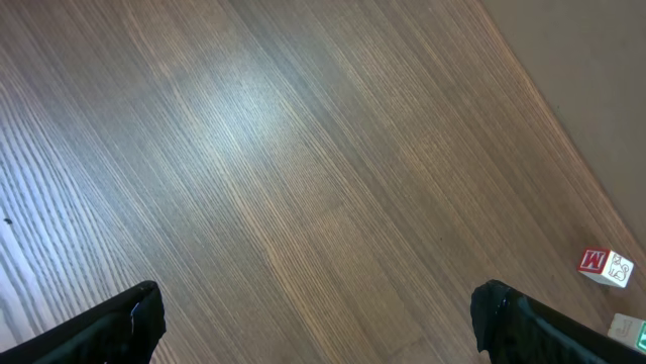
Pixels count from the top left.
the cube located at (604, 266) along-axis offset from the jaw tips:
20.3 cm
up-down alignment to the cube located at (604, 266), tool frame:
down 16.1 cm
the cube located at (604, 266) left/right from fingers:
right 30.0 cm
